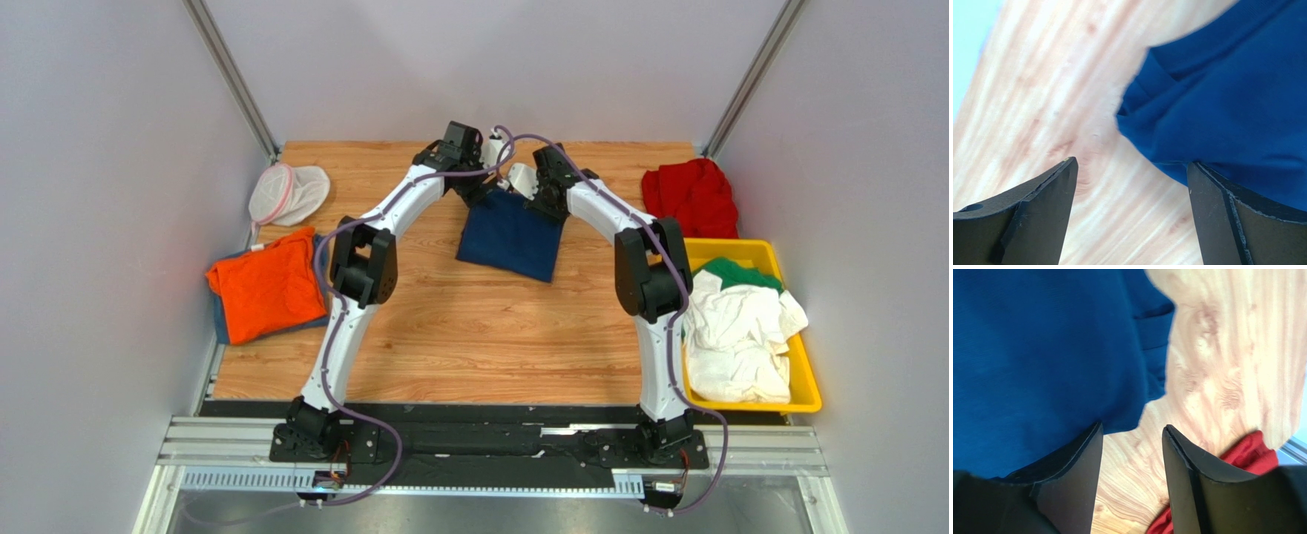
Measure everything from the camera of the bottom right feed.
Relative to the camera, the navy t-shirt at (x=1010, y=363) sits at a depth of 0.129m.
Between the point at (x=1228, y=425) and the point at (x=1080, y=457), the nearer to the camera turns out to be the point at (x=1080, y=457).
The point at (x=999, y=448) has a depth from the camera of 0.148m.
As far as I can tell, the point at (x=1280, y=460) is 0.501m from the camera.
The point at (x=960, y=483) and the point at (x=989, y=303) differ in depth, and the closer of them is the point at (x=960, y=483).
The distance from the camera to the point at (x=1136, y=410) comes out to 0.173m.
